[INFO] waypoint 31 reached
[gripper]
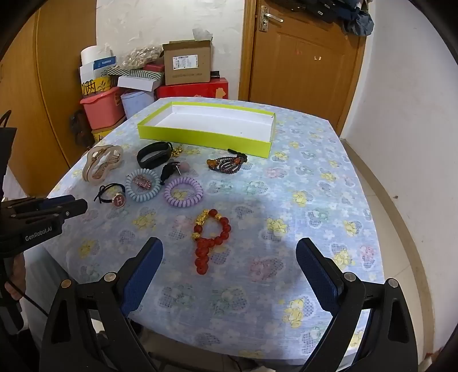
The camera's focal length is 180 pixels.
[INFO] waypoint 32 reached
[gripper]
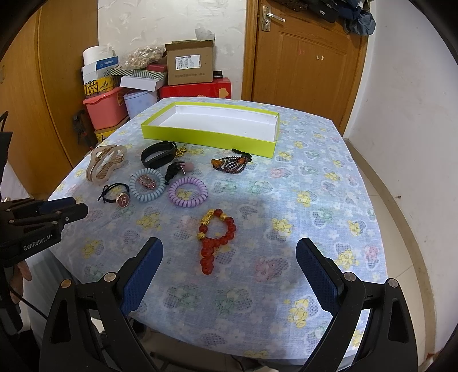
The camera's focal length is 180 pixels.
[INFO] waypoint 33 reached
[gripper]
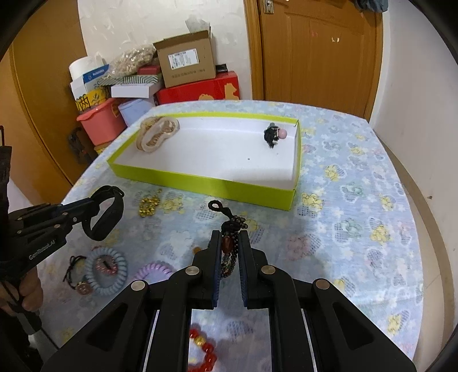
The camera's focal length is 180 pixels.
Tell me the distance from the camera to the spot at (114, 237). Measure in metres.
0.178
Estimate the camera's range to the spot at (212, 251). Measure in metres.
0.091
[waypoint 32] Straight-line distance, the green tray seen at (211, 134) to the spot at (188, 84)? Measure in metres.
0.709
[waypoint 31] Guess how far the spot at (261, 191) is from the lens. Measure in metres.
0.246
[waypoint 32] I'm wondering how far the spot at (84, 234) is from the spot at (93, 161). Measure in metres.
0.126
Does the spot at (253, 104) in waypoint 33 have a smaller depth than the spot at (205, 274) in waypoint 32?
no
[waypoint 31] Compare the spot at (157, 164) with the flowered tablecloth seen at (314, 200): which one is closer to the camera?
flowered tablecloth seen at (314, 200)
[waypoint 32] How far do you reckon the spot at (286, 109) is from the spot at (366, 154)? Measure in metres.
1.086
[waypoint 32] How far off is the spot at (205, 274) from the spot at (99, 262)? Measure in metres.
0.129
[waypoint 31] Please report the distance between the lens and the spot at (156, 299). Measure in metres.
0.138
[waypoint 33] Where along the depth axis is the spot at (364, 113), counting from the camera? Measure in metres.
0.903
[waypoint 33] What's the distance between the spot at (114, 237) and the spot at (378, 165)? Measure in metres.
0.397
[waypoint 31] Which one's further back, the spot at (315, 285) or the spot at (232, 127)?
spot at (232, 127)
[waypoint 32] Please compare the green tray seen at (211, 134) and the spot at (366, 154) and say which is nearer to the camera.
green tray seen at (211, 134)
